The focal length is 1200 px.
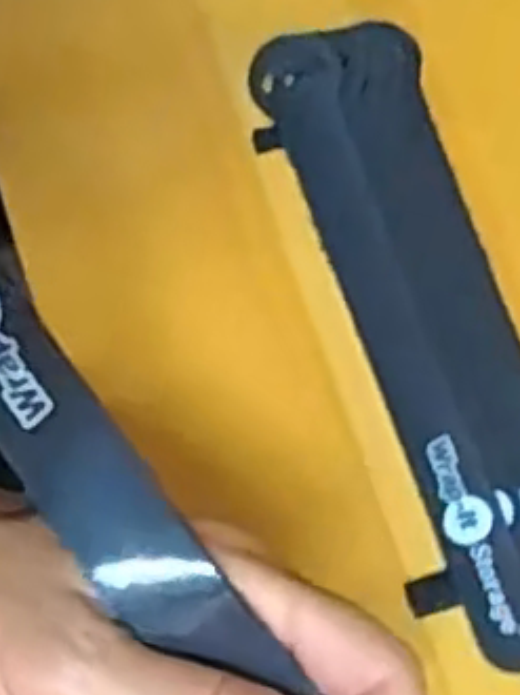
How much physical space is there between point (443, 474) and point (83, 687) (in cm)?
14.4

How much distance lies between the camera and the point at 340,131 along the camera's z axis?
1.240 ft

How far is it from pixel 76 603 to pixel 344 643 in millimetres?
53

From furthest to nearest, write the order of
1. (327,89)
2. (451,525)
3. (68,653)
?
(327,89) > (451,525) > (68,653)

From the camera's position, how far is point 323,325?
35.0 cm

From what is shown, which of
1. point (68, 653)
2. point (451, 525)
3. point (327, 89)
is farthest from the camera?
point (327, 89)

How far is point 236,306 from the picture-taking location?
35.8 cm

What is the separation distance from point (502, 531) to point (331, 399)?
6.1cm

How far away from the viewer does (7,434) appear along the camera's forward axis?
0.735 ft

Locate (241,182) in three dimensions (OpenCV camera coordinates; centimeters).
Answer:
(-0.6, -4.9, 37.4)

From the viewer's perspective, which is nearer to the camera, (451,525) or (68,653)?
(68,653)

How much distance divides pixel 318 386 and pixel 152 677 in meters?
0.142

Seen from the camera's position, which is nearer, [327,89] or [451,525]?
[451,525]

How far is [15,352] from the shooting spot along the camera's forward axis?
0.738 feet

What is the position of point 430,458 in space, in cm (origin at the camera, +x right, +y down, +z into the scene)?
(4.7, 3.1, 33.3)

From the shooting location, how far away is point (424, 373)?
34.5 centimetres

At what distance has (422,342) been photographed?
1.148 feet

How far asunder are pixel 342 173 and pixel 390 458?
9.2 centimetres

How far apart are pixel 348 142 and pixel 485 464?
0.362 ft

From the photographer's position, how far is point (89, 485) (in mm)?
224

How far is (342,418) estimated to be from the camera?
0.341 metres

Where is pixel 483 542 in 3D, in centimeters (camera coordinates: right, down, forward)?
(6.0, 5.3, 32.1)
